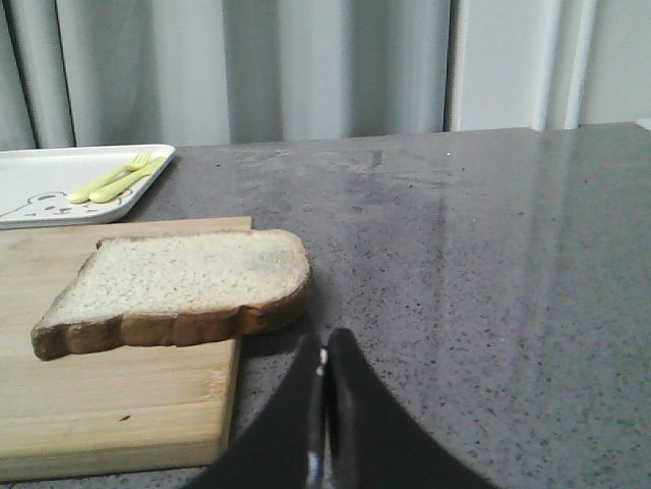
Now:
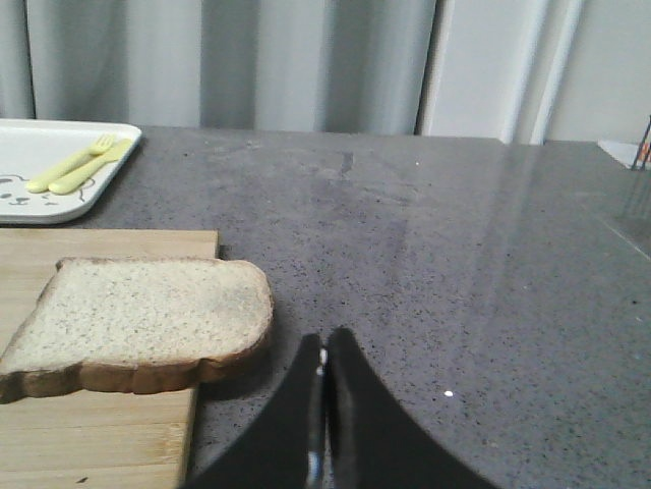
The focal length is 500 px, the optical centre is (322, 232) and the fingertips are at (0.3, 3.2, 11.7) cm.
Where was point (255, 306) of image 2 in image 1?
[292, 264]
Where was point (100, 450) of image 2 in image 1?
[142, 393]
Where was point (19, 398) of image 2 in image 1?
[62, 355]
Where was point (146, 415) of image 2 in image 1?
[188, 362]
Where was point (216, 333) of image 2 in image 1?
[254, 286]
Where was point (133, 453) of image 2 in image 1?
[176, 394]
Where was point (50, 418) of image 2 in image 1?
[92, 370]
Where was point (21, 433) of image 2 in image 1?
[64, 383]
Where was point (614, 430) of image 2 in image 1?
out of view
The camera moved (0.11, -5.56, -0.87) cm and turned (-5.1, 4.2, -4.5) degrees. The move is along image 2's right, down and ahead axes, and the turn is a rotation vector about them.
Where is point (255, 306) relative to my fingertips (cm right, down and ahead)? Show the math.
Same point in image 1: (292, 264)
Lens distortion: small
With the camera's turn undone = (292, 264) rotated by (5.1, -4.2, 4.5) degrees = (254, 216)
Parallax in y = 216 − 306 = -90 px
Pixels from centre = 216 − 232 = -16 px
Depth = (focal length × move down − pixels from centre × move ahead) / parallax = (500 × (-5.56) − (-16) × (-0.87)) / (-90) = (-2780 − 13.92) / (-90) = -2793.92 / (-90) = 31.0 cm
Right of the camera = (x − centre x) × depth / focal length = (255 − 322) × 31.0 / 500 = -4.2 cm
Down from the camera = (y − centre y) × depth / focal length = (306 − 232) × 31.0 / 500 = 4.6 cm
From the fingertips = (right, down, depth) − fingertips = (-4.2, 4.6, 31.0) − (0.3, 3.2, 11.7) = (-4.5, 1.4, 19.3) cm
Would the fingertips close on that exact spot? no
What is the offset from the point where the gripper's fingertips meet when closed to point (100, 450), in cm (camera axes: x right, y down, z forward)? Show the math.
Same point in image 1: (142, 393)
Lens distortion: small
With the camera's turn undone = (142, 393) rotated by (5.1, -4.2, 4.5) degrees = (94, 333)
Parallax in y = 333 − 450 = -117 px
Pixels from centre = 333 − 232 = 101 px
Depth = (focal length × move down − pixels from centre × move ahead) / parallax = (500 × (-5.56) − 101 × (-0.87)) / (-117) = (-2780 − (-87.87)) / (-117) = -2692.13 / (-117) = 23.0 cm
Right of the camera ≈ -10.1 cm
Down from the camera ≈ 9.9 cm
From the fingertips = (right, down, depth) − fingertips = (-10.1, 9.9, 23.0) − (0.3, 3.2, 11.7) = (-10.4, 6.7, 11.3) cm
Would the fingertips close on that exact spot? no
